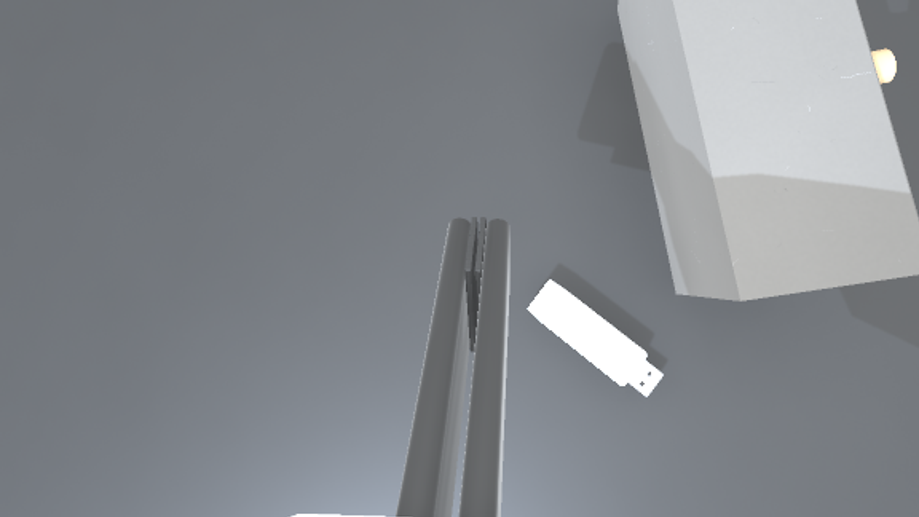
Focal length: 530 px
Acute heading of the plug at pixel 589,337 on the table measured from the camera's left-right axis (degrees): 38 degrees
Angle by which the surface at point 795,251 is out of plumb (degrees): 90 degrees
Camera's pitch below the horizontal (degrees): 76 degrees
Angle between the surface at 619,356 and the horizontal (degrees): 0 degrees
